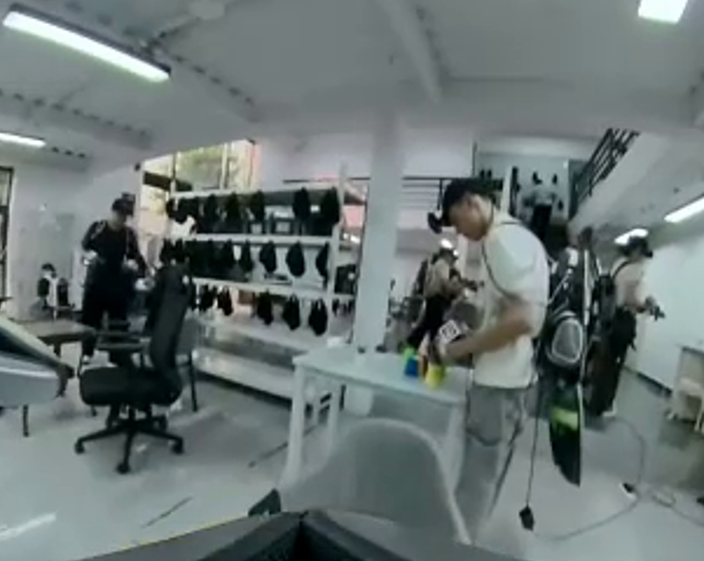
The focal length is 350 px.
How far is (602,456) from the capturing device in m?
2.333

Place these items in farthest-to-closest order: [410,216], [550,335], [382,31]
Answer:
[410,216] → [382,31] → [550,335]

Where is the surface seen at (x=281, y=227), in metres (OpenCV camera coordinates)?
(-0.555, -0.429, 2.813)

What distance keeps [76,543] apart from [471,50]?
3585 mm

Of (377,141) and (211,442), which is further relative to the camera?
(377,141)

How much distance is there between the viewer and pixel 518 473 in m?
2.067

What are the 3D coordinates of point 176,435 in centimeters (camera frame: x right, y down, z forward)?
(-115.5, 101.0, 201.0)

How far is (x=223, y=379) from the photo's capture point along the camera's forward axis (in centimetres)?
315.6

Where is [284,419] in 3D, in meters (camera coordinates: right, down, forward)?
(-0.514, 1.066, 2.538)

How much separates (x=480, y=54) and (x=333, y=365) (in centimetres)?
235.3

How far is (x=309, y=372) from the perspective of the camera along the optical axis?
1.566 meters

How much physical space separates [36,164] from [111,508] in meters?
5.137

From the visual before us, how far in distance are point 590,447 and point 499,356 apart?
7.468 ft

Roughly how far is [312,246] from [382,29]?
1.588 metres

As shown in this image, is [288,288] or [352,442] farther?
[288,288]

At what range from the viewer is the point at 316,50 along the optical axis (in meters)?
2.471

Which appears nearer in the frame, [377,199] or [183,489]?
[183,489]

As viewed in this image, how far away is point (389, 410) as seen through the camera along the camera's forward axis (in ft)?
9.987

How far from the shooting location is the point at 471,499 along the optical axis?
1.154m

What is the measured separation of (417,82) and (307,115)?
3.275ft

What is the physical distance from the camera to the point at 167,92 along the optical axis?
2.954 meters

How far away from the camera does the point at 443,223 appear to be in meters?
1.433

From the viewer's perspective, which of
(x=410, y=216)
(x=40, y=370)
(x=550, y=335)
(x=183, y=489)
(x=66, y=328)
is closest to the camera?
(x=40, y=370)
